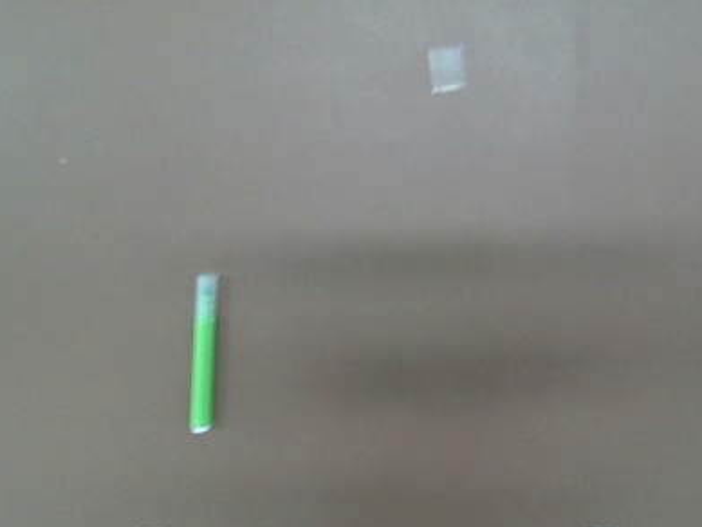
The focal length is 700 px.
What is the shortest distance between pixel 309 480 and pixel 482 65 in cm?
36.4

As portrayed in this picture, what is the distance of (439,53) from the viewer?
0.50 m

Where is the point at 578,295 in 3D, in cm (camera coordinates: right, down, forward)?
(17.5, 2.4, 52.5)

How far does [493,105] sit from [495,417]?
0.25 m

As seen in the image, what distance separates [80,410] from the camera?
0.61m

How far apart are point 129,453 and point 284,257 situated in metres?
0.23

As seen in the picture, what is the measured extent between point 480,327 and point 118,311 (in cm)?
29.4

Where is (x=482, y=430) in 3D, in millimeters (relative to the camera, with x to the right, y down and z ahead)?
(108, 136, 560)

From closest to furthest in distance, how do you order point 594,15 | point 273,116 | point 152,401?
point 594,15, point 273,116, point 152,401

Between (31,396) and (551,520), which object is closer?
(551,520)

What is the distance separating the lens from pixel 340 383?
22.51 inches

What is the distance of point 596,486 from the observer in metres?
0.55

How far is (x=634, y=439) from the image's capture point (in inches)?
21.31

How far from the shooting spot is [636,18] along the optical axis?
0.47m

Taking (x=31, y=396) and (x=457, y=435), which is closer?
(x=457, y=435)

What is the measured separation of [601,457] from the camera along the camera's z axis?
0.55 m

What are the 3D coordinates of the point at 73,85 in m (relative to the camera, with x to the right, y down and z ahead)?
(-0.208, -0.134, 0.553)

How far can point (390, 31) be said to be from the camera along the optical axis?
0.51m

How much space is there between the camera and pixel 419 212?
20.89 inches

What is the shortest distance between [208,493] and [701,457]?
41.4 cm

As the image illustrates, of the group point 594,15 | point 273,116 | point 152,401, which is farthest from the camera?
point 152,401

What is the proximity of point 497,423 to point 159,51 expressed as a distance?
387 mm

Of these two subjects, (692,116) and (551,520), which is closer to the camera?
(692,116)
